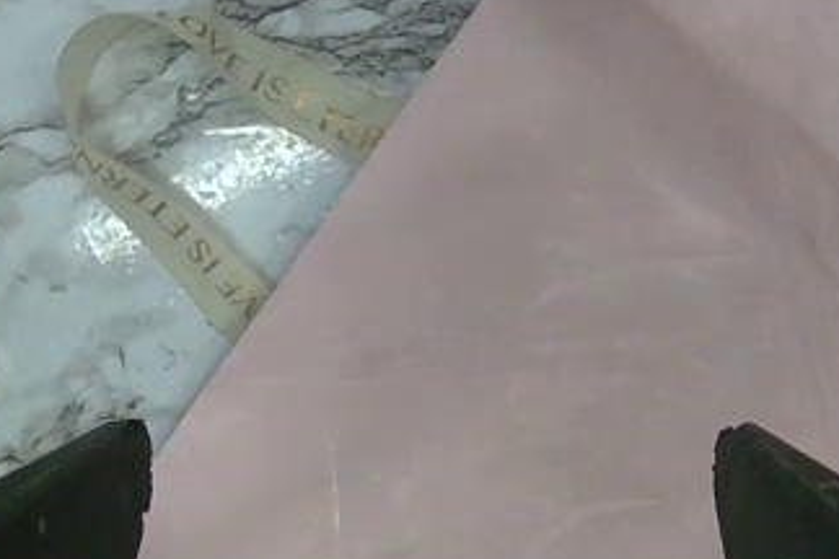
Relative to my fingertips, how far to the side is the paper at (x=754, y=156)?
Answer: right by 0.11 m
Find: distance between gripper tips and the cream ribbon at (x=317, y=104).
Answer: 0.22 m
